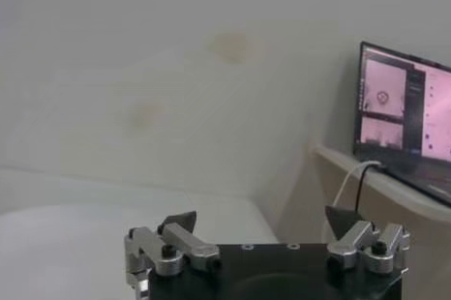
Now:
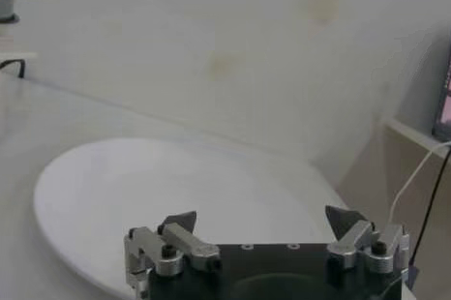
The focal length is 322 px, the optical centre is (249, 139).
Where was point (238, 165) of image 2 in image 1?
[159, 217]
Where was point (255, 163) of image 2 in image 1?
[183, 209]
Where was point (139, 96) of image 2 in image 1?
[58, 157]
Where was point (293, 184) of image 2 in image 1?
[222, 225]
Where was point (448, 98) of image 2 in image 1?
[364, 118]
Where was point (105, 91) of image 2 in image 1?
[19, 158]
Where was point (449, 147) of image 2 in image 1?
[364, 167]
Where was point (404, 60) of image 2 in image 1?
[320, 87]
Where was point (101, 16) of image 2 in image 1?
[5, 84]
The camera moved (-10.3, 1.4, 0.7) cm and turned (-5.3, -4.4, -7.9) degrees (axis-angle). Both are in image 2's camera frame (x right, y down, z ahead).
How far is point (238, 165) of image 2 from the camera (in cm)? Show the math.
In image 1: (159, 217)
Lens distortion: small
Without the rotation = (159, 217) rotated by (5.3, 4.4, 7.9) degrees = (179, 174)
Shift in x = 179 - 238 = -59 px
Pixels from centre = 179 - 249 = -70 px
Depth = (focal length × move right - pixels from centre × move ahead) / shift = (322 × (-10.3) - (-70) × 0.7) / (-59) = (-3316.6 - (-49)) / (-59) = -3267.6 / (-59) = 55.4 cm
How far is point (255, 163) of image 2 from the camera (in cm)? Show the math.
In image 1: (183, 209)
Lens distortion: small
Without the rotation = (183, 209) rotated by (5.3, 4.4, 7.9) degrees = (202, 170)
Shift in x = 202 - 255 = -53 px
Pixels from centre = 202 - 249 = -47 px
Depth = (focal length × move right - pixels from centre × move ahead) / shift = (322 × (-10.3) - (-47) × 0.7) / (-53) = (-3316.6 - (-32.9)) / (-53) = -3283.7 / (-53) = 62.0 cm
